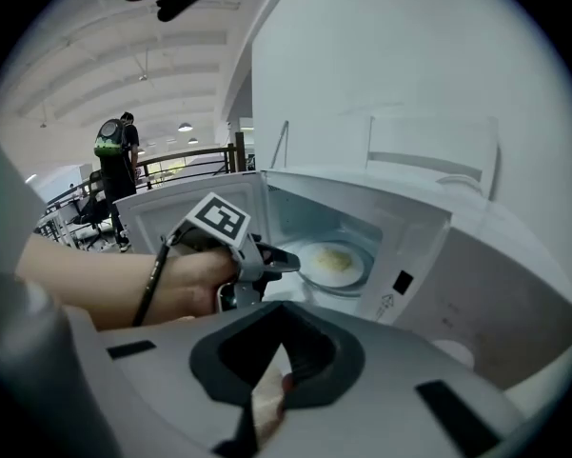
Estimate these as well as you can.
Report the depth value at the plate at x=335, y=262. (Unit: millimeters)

334 mm.

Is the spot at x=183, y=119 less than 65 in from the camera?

No.

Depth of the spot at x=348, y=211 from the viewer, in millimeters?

138 mm.

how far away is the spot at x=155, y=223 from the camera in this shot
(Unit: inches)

10.1 in.

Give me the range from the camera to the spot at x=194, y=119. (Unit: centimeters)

415.6 cm.

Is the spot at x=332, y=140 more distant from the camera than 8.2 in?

Yes.

